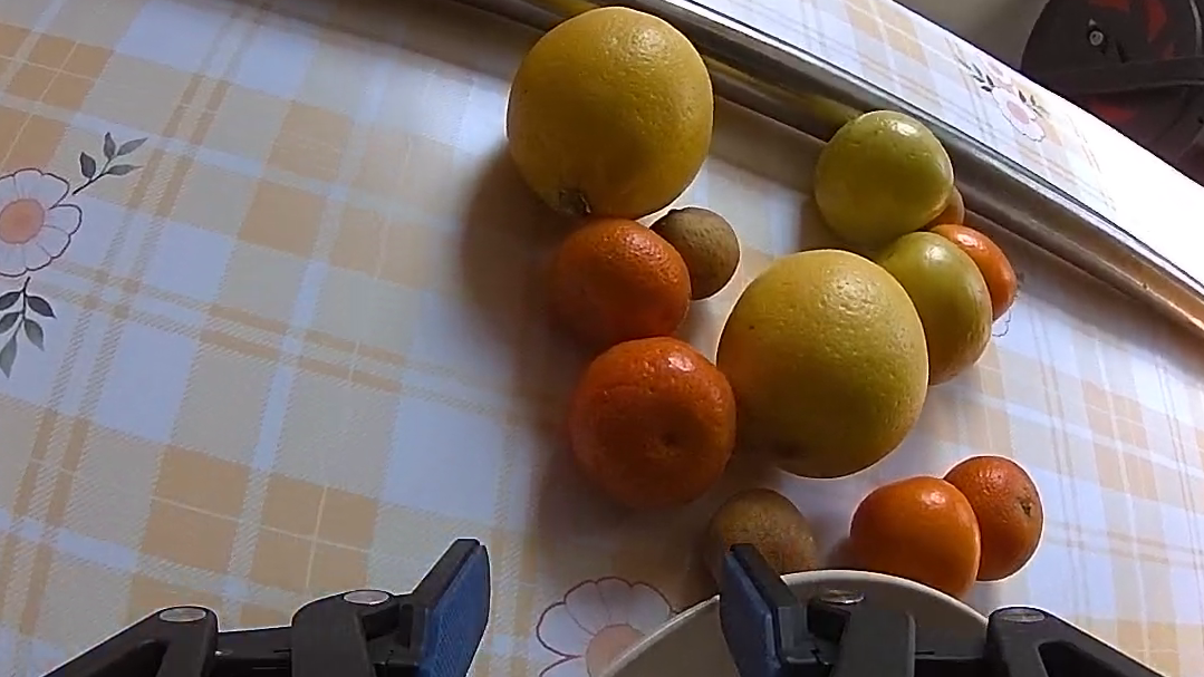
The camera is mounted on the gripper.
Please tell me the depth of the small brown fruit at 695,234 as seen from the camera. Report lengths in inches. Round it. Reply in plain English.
It's 9 in away.
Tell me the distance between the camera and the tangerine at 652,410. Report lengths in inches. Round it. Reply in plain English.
The tangerine at 652,410 sits about 7 in away.
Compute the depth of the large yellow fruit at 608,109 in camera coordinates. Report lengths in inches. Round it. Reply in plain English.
Somewhere near 8 in.
